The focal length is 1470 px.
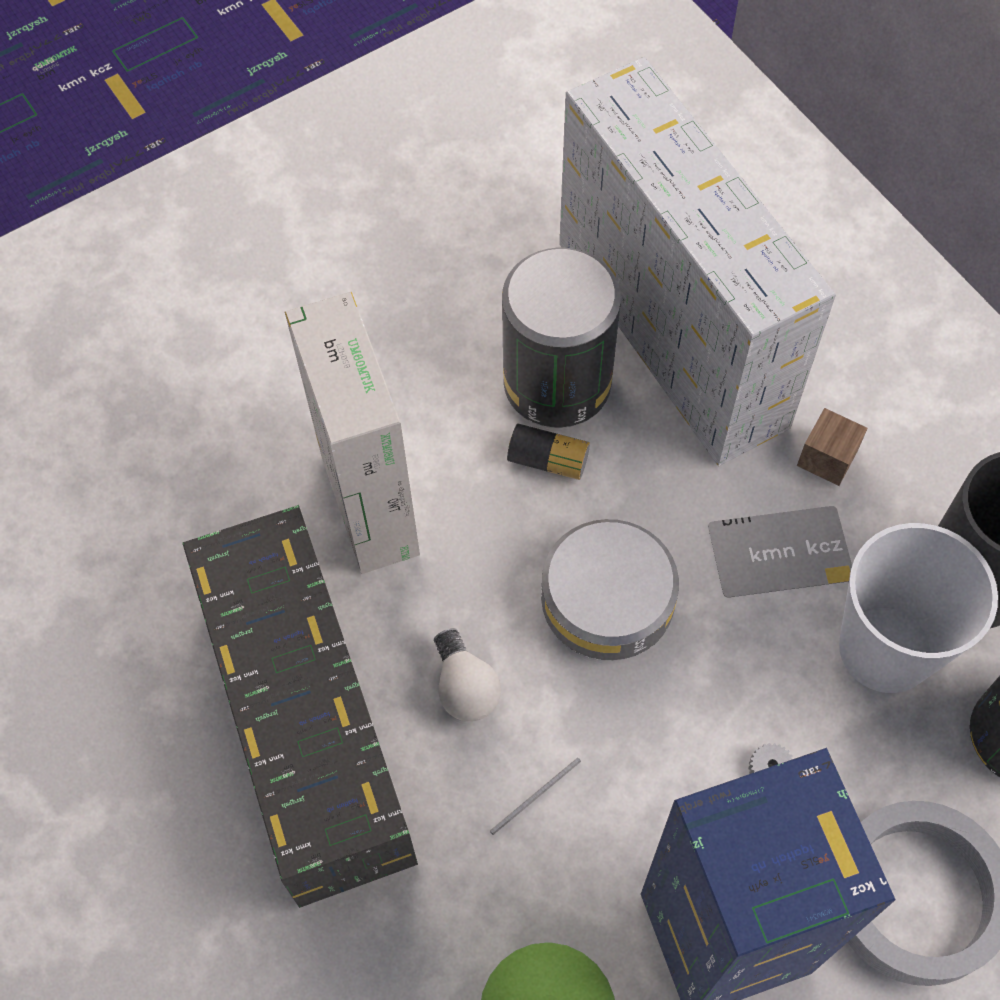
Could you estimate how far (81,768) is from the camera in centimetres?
89.4

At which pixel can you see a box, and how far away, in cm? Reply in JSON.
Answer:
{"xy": [356, 430], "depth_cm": 79.5}

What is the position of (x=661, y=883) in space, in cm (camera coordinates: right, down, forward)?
(8.5, 20.1, 77.2)

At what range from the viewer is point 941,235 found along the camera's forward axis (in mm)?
1320

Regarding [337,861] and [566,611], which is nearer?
[337,861]

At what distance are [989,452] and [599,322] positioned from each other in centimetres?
28.9

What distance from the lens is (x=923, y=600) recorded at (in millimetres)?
908

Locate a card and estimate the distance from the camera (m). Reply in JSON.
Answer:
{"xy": [780, 551], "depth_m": 0.952}

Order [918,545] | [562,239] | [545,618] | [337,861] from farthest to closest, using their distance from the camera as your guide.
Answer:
1. [562,239]
2. [545,618]
3. [918,545]
4. [337,861]

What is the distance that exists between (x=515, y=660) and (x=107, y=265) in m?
0.421

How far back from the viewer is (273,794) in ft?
2.661

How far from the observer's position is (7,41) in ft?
7.599

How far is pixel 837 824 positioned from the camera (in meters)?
0.662

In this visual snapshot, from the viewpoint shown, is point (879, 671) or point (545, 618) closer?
point (879, 671)

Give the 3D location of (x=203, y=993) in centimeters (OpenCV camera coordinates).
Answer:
(-16.8, 28.0, 83.5)

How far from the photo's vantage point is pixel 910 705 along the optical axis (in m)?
0.906

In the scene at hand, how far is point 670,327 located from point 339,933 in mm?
424

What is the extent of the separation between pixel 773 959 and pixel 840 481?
0.368 meters

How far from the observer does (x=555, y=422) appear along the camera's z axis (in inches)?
38.76
